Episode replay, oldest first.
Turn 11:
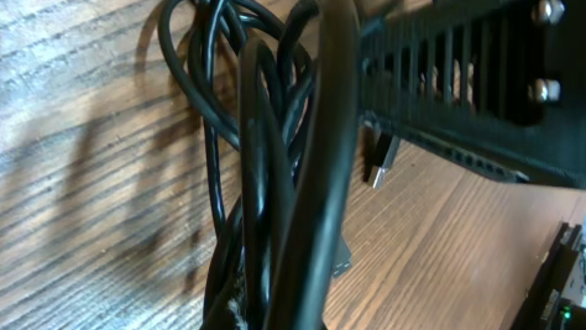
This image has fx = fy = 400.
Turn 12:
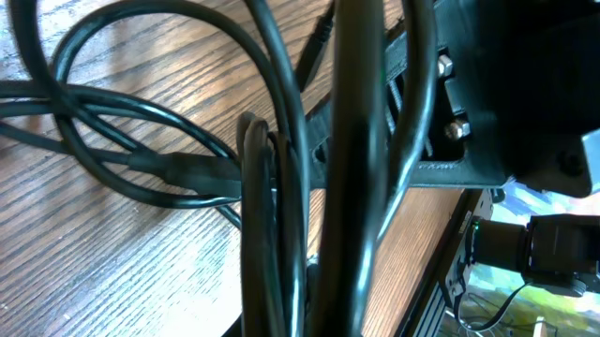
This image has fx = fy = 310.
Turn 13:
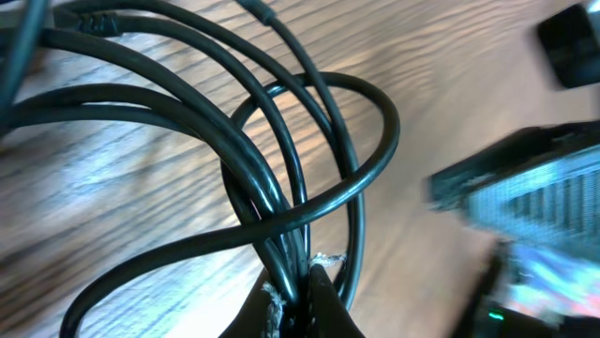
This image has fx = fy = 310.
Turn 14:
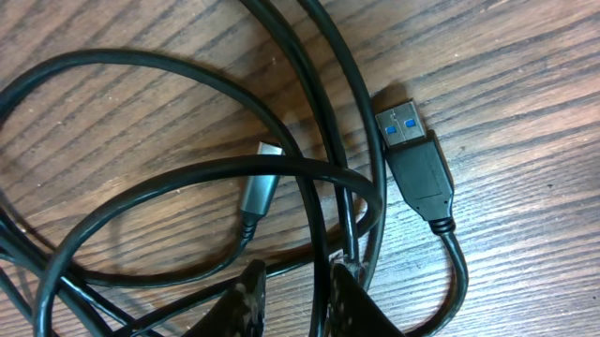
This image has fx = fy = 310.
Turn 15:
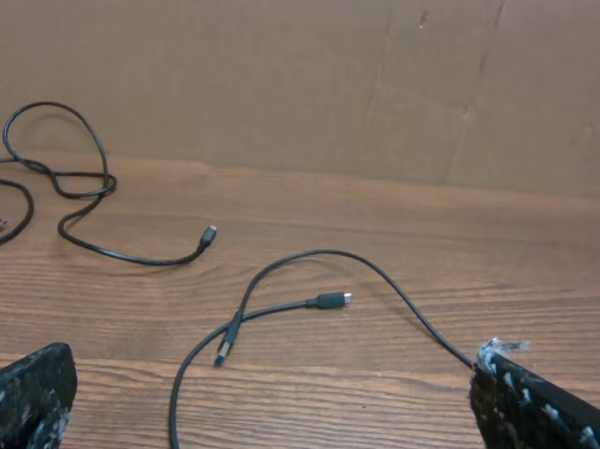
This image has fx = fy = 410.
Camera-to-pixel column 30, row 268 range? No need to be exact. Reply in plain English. I'd say 35 cm.
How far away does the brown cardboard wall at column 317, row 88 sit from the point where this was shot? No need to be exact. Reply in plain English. 57 cm or so.
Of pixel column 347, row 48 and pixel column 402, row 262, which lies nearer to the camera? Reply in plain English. The nearer one is pixel column 402, row 262.
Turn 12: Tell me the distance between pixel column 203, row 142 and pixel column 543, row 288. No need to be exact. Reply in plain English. Best guess: 40 cm.
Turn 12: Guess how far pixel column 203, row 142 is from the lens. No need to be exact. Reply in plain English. About 17 cm.
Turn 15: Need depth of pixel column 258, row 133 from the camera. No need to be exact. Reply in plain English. Depth: 59 cm.
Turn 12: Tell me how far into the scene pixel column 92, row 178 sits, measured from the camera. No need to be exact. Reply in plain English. Roughly 14 cm.
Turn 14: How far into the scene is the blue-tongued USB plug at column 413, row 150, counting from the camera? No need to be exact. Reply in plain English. I'd say 10 cm.
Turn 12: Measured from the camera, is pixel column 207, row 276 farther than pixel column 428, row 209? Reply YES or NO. NO
